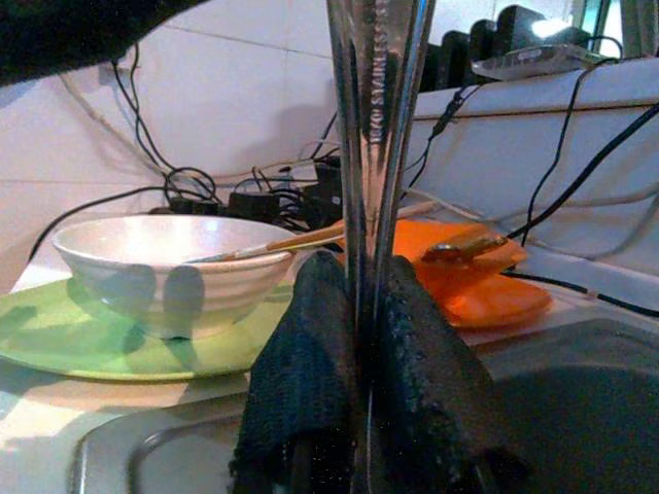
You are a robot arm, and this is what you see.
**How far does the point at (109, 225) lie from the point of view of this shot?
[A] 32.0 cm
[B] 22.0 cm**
A

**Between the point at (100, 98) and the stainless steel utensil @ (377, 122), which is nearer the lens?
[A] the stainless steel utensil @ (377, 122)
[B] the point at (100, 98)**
A

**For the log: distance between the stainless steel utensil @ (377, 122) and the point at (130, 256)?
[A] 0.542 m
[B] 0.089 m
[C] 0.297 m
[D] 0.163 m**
C

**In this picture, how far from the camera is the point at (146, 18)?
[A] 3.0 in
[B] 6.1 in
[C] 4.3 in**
A

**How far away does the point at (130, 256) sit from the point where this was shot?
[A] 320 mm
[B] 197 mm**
A

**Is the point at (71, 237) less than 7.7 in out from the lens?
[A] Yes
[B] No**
B

